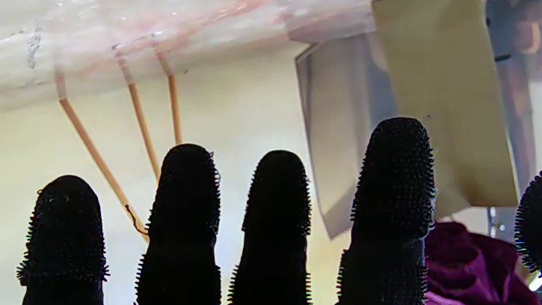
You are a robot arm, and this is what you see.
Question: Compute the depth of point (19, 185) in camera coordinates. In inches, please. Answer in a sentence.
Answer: The z-distance from the camera to point (19, 185) is 20.5 in.

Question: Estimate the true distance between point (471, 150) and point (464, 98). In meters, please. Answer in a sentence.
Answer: A string stretched from point (471, 150) to point (464, 98) would measure 0.061 m.

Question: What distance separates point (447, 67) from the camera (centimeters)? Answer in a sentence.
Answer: From the lens, point (447, 67) is about 47.7 cm away.

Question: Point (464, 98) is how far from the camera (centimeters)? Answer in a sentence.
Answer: Point (464, 98) is at a depth of 47.9 cm.

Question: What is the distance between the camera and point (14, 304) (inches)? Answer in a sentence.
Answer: Relative to the camera, point (14, 304) sits at a depth of 19.5 in.

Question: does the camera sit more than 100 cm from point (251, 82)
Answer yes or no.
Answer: no

